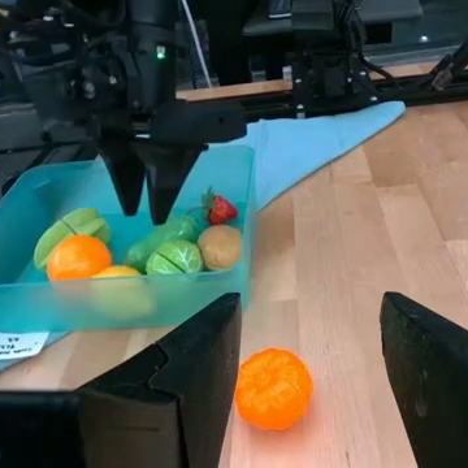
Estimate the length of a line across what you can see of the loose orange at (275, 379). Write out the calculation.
Real size ~ 4.9 cm
Endpoints: (267, 429), (281, 348)
Apparent size = sqrt((281 - 267)**2 + (429 - 348)**2) = 82 px
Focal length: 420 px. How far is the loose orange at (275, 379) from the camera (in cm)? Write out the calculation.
Distance from the camera = focal length * real size / apparent size = 420 * 4.9 / 82 = 25.1 cm
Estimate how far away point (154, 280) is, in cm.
31.0
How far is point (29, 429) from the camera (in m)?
0.035
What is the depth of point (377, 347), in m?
0.312
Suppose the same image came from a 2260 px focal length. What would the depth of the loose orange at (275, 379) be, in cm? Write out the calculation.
Distance from the camera = focal length * real size / apparent size = 2260 * 4.9 / 82 = 135.0 cm
